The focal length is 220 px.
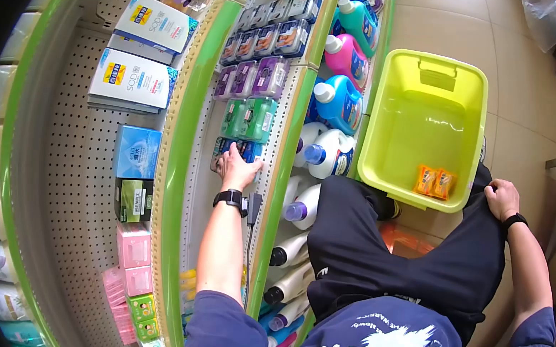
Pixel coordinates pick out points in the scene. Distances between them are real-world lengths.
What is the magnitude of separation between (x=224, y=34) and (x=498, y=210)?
0.616 meters

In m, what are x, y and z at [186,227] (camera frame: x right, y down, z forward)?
(-0.341, 0.189, 0.741)

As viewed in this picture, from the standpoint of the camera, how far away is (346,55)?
2.054 feet

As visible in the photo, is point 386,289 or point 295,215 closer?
point 386,289

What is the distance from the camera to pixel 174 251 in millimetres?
321

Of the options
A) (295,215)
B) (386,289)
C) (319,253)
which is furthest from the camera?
(295,215)

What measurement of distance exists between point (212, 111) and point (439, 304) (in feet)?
2.680

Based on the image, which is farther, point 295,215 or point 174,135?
point 295,215

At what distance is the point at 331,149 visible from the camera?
664mm

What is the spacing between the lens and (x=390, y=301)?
28.3cm

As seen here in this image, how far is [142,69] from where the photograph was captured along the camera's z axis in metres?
0.271

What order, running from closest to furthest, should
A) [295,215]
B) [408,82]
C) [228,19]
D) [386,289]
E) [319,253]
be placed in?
[228,19], [386,289], [319,253], [295,215], [408,82]

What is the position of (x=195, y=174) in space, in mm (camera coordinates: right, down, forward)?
(-291, -2, 737)

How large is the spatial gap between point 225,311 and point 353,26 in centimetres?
89.2

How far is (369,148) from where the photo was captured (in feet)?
2.163

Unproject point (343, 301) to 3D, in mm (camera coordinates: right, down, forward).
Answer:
(117, 239, 348)

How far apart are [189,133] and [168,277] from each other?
0.246 meters

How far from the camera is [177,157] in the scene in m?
0.300

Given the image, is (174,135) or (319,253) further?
(319,253)

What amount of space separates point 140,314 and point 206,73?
0.486m

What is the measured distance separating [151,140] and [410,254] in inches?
31.18

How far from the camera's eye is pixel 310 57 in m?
0.511

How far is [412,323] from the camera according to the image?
224 mm
